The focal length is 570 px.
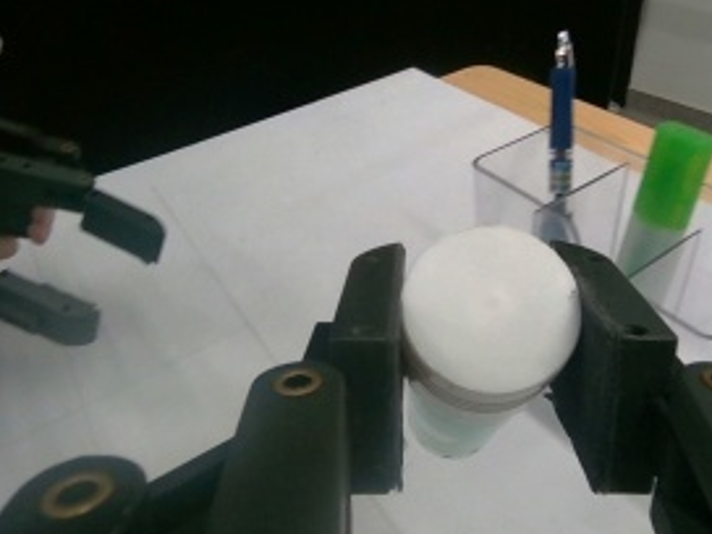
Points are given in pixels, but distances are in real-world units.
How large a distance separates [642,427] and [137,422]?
27.6cm

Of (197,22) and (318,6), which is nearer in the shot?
(197,22)

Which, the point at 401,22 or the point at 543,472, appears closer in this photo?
the point at 543,472

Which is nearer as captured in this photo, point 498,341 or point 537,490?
point 498,341

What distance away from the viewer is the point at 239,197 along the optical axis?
451 mm

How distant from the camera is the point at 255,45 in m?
1.259

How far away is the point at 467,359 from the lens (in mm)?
83

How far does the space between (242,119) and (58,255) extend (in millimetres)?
966

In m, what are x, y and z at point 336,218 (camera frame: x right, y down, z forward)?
(-0.012, -0.035, 0.412)

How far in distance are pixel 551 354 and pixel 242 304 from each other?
0.291 meters

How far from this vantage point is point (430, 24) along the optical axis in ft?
4.666

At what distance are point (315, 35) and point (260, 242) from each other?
41.19 inches

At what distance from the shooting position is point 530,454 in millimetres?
248

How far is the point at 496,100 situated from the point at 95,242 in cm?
39.2

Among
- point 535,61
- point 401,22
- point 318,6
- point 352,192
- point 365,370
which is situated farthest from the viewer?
point 535,61

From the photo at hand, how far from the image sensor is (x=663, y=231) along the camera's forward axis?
0.225 meters

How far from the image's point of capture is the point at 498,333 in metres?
0.083

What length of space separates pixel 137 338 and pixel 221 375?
0.065 m

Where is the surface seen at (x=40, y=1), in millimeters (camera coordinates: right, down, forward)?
(-532, -454, 1030)

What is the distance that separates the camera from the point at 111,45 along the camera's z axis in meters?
1.120

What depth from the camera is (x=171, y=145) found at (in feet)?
4.199

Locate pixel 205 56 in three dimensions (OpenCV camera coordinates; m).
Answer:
(-0.307, -0.438, 1.219)

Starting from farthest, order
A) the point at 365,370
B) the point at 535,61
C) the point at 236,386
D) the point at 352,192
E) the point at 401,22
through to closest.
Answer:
the point at 535,61
the point at 401,22
the point at 352,192
the point at 236,386
the point at 365,370
